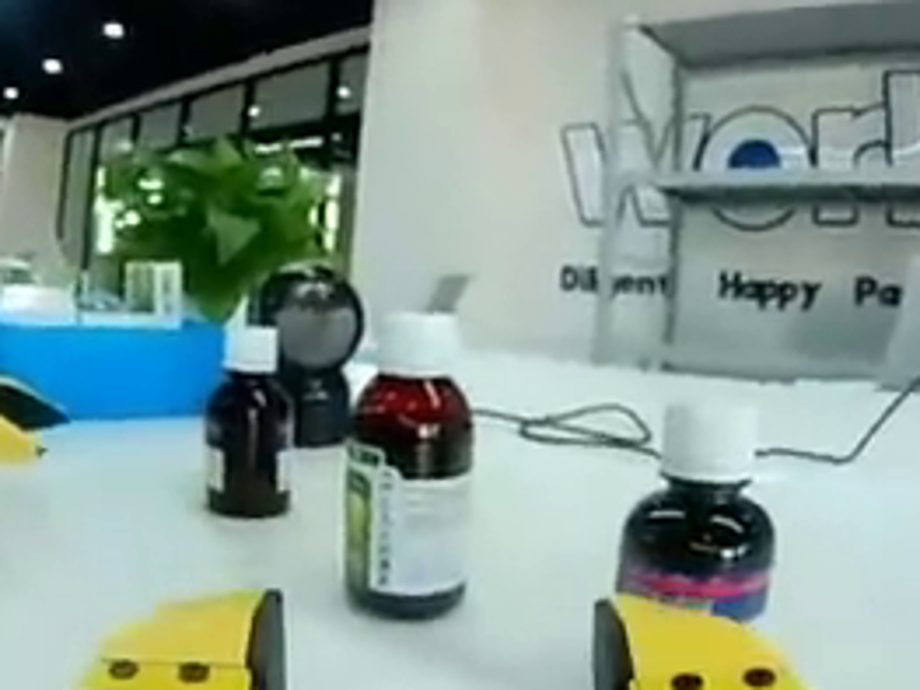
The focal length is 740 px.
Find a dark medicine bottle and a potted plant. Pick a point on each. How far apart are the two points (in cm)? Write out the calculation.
Dark medicine bottle: pixel (407, 506), depth ~ 25.5 cm
Potted plant: pixel (229, 208), depth ~ 88.6 cm
Difference across the image ~ 30.4 cm
Depth difference = 88.6 - 25.5 = 63.1 cm
Distance = sqrt(difference across the image**2 + depth difference**2) = sqrt(30.4**2 + 63.1**2) = 70.0 cm
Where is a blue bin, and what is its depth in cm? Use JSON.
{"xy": [110, 373], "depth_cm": 54.4}
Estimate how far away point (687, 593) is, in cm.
18.3
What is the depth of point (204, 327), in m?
0.645
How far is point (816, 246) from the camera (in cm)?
248.3
